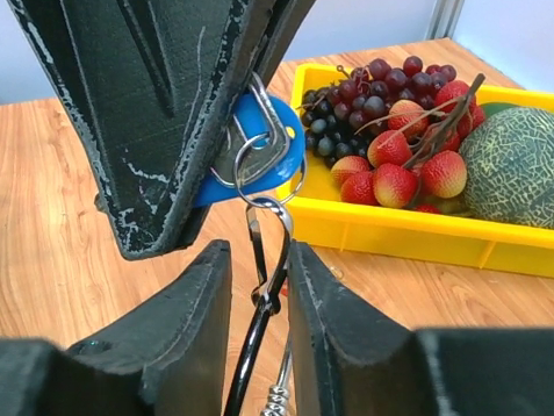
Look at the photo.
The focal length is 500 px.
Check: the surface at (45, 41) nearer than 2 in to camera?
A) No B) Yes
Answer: A
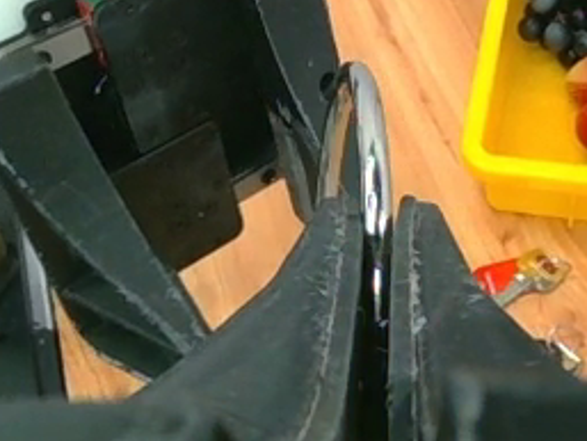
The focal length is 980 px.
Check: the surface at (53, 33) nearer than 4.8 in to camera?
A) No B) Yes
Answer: A
